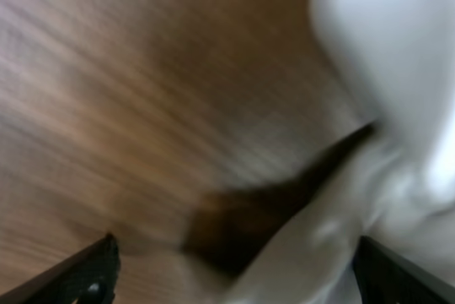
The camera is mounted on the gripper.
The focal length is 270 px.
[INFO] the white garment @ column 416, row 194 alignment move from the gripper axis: right 6.0 centimeters and up 2.0 centimeters
